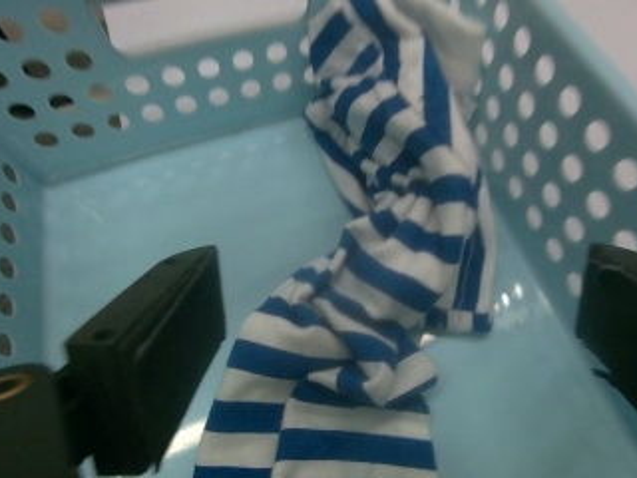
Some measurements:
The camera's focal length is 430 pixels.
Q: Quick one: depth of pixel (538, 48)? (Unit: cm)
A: about 13.7 cm
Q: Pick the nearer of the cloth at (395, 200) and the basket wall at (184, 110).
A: the cloth
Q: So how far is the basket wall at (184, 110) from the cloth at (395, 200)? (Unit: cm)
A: about 10.9 cm
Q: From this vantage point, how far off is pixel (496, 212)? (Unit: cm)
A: about 18.6 cm
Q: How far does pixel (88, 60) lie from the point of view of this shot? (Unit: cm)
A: about 17.7 cm
